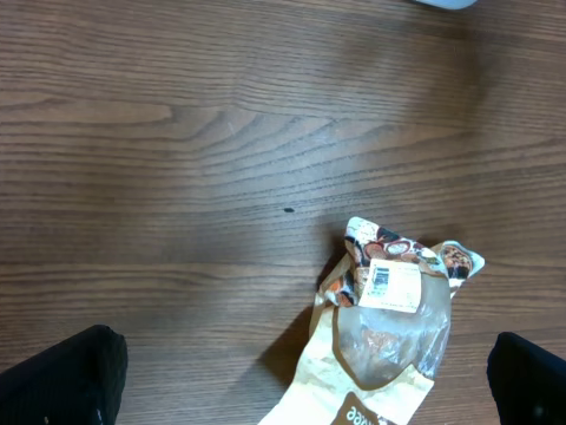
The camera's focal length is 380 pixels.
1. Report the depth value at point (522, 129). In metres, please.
About 0.357 m from the camera.
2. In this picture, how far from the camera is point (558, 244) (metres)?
Estimated at 0.370 m.
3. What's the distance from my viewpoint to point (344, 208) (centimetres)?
About 32.9 cm.
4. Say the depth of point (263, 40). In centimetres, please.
31.1 cm from the camera.
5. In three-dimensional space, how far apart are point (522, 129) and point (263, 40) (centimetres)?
25.9 cm or so.
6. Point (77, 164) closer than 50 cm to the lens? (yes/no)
Yes
